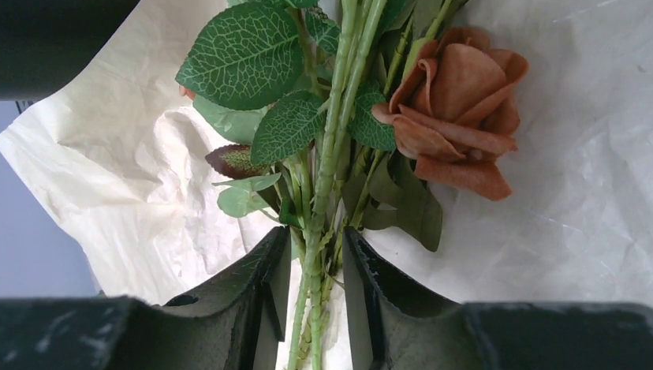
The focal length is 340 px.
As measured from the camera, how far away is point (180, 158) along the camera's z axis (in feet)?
0.761

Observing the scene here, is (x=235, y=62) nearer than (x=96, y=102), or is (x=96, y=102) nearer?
(x=235, y=62)

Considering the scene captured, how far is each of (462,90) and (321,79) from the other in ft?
0.160

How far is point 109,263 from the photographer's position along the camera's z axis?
0.353 m

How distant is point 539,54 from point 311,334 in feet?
0.557

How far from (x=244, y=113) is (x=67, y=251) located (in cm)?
73.1

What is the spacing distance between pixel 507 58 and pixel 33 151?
0.331 m

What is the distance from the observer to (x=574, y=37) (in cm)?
9.5

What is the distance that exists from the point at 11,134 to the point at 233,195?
214 mm

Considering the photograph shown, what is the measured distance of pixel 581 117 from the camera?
0.097 meters

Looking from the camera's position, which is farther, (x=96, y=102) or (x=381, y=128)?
(x=96, y=102)

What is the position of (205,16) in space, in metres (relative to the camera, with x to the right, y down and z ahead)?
(-0.064, -0.089, 0.179)

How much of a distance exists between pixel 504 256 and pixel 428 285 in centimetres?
3.4

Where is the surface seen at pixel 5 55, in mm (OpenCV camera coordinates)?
(-138, -56, 145)

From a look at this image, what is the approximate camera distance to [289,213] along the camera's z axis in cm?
15.8

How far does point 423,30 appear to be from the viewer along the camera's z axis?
4.09 inches

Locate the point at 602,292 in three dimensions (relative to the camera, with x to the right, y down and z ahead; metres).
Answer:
(0.084, 0.033, 0.103)

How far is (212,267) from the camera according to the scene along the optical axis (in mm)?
244

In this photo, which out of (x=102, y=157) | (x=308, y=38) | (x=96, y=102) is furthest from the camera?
(x=102, y=157)

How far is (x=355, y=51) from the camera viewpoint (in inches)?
4.15

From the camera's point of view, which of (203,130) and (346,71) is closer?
(346,71)

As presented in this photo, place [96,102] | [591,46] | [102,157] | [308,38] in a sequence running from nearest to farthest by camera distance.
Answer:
[591,46] → [308,38] → [96,102] → [102,157]

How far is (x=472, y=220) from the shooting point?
0.408ft
